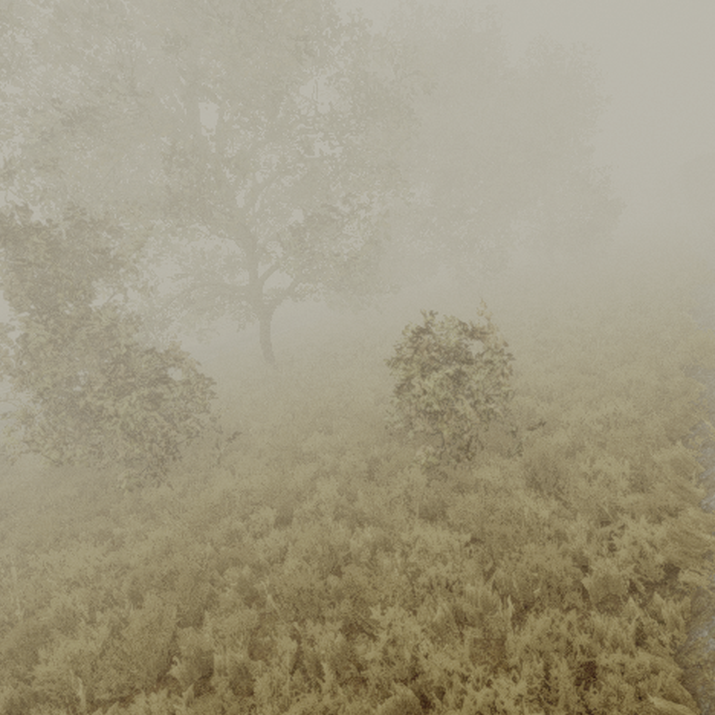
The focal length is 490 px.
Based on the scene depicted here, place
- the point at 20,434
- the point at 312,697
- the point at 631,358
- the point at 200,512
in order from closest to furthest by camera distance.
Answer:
the point at 312,697, the point at 200,512, the point at 631,358, the point at 20,434

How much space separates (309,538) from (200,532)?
2.33 m

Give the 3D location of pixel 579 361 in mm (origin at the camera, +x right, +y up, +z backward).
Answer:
(5013, -75, -10641)

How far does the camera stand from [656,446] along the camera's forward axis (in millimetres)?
6387

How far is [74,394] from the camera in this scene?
34.5ft

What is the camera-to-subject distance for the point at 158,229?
46.9 ft

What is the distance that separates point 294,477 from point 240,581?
1968mm

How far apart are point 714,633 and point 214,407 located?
41.1 ft

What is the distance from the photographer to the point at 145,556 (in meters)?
6.75

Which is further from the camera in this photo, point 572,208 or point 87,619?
point 572,208

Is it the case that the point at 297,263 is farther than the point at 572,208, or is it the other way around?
the point at 572,208

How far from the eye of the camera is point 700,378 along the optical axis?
27.1 feet

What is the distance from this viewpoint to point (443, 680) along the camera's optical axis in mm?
3923

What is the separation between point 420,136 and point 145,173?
13146 mm

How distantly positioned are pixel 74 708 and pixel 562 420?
7291 mm

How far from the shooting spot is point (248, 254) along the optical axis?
17.7 meters

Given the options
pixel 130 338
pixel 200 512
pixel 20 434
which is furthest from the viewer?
pixel 20 434

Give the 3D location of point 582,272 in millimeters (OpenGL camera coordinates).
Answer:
(11491, 4326, -23941)

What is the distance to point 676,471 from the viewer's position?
5884 mm

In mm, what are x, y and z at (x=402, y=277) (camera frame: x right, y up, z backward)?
(2391, 4146, -24870)

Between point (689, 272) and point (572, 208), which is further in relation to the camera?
point (572, 208)

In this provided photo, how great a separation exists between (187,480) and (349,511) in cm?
405

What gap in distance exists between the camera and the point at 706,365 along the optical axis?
8312mm
